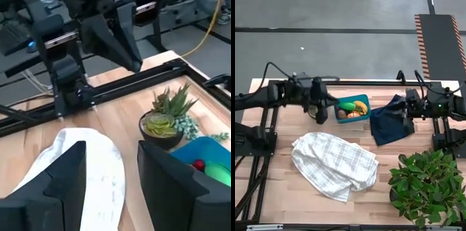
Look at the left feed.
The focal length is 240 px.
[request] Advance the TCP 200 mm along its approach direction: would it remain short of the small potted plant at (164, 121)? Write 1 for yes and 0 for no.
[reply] 1
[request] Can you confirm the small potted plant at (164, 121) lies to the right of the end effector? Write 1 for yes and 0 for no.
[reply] 1
